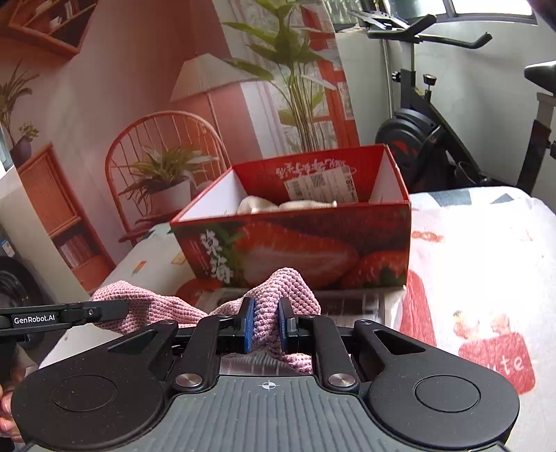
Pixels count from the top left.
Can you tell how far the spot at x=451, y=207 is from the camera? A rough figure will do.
40 centimetres

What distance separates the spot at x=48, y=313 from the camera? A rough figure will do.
14 centimetres

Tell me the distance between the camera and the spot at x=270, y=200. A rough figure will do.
53 centimetres

